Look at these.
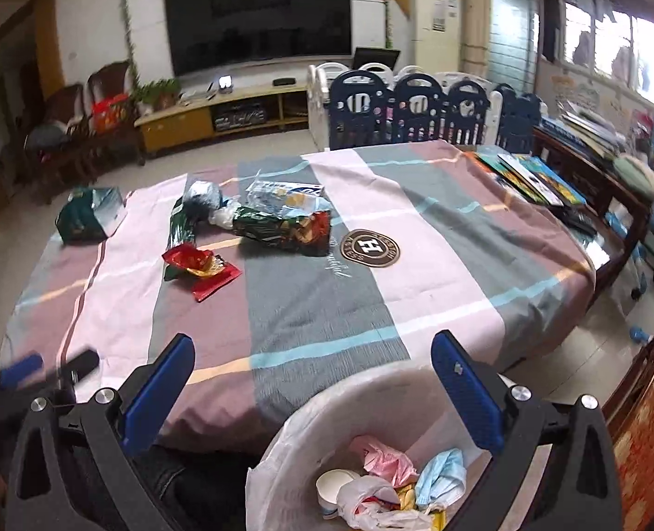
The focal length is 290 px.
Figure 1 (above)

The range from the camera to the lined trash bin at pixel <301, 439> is two hundred one millimetres.
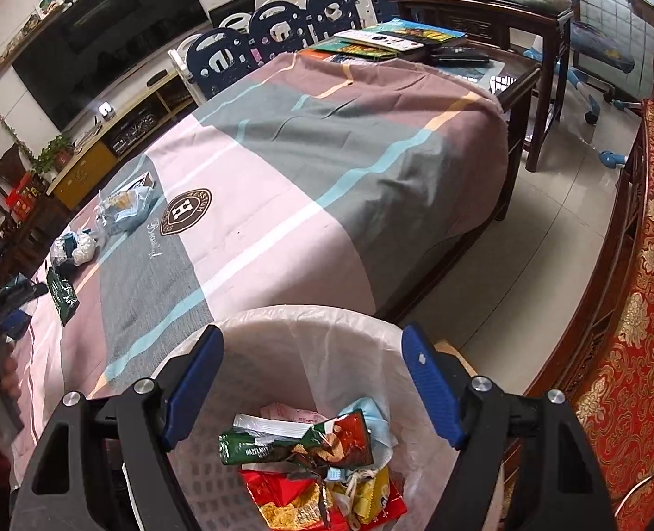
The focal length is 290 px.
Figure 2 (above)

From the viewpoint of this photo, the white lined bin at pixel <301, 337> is one hundred ninety-eight millimetres away.
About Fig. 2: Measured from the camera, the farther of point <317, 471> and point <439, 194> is point <439, 194>.
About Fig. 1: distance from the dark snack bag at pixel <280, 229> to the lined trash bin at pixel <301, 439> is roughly two hundred fifty-six millimetres
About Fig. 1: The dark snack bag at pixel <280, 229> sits three hundred sixty-eight millimetres from the camera.
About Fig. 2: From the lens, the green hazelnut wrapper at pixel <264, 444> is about one hundred eighty-six millimetres away.
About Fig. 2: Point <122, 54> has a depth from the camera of one thousand four hundred eight millimetres.
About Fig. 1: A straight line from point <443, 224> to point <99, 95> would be three thousand one hundred twelve millimetres long.
